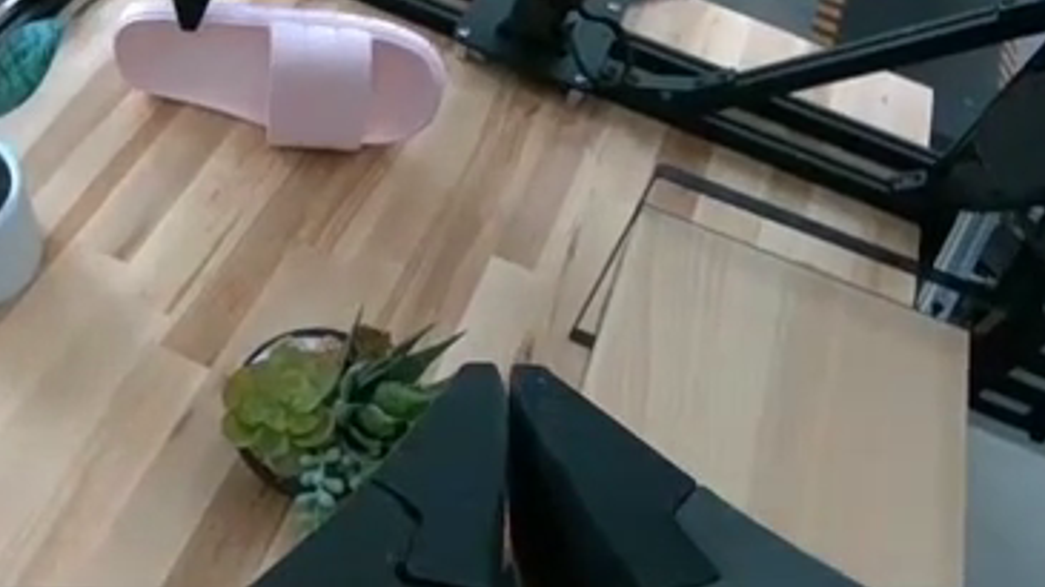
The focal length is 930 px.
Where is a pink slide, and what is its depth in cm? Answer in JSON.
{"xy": [330, 75], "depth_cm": 65.1}
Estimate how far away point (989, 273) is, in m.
0.774
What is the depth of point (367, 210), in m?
0.701
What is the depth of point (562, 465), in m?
0.079
